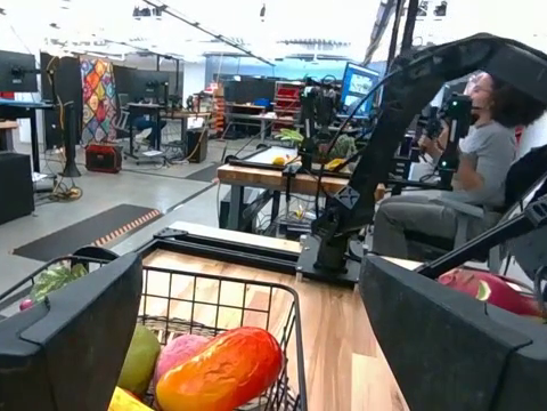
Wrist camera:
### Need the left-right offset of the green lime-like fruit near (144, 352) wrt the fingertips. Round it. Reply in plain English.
The side offset from the fingertips to the green lime-like fruit near (144, 352) works out to 9 cm to the left.

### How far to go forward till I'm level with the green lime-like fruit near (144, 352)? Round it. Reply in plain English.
Looking down the gripper's axis, the fingertips are behind the green lime-like fruit near (144, 352) by 20 cm.

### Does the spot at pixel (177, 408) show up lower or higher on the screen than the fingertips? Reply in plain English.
The spot at pixel (177, 408) is lower in the image.

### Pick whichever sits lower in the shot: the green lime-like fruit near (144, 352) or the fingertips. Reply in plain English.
The green lime-like fruit near (144, 352) is lower in the shot.

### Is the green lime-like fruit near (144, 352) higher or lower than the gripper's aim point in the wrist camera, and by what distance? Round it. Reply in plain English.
The gripper's vertical error to the green lime-like fruit near (144, 352), expressed in its own frame, is 20 cm down.

